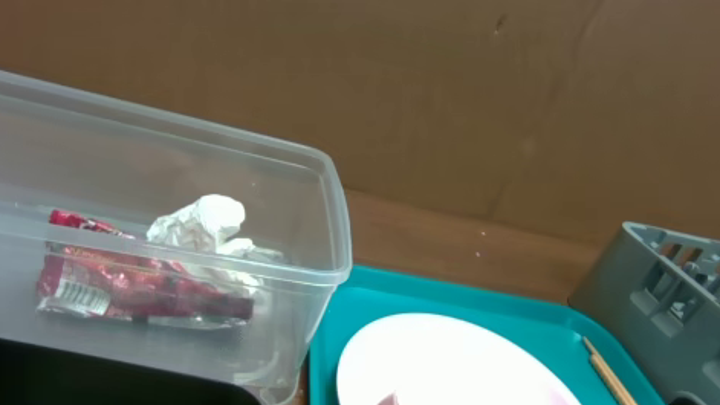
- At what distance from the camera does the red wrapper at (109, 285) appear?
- 23.5 cm.
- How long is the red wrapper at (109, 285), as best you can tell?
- 9.8 cm.
